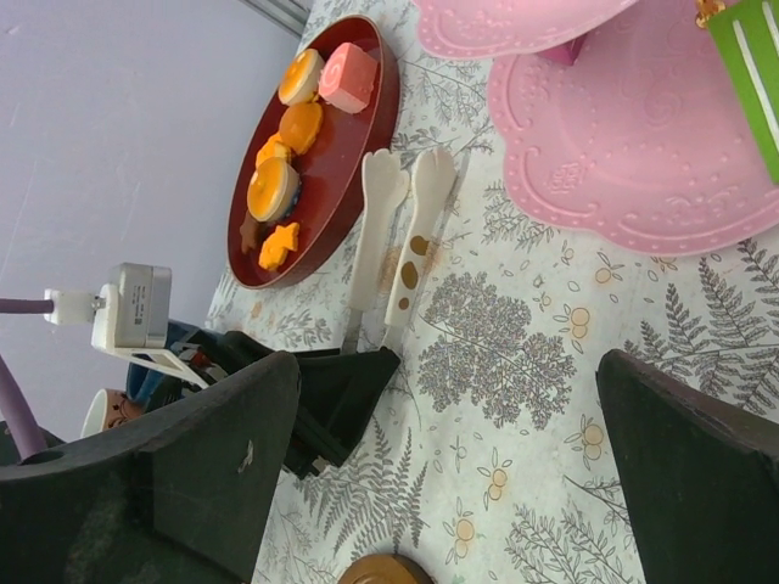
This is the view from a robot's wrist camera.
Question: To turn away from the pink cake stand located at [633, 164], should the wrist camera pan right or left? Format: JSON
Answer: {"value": "left"}

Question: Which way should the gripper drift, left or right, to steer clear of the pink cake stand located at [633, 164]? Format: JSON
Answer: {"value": "left"}

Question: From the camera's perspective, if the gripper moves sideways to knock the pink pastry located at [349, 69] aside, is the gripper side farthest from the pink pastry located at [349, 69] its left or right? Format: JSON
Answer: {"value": "right"}

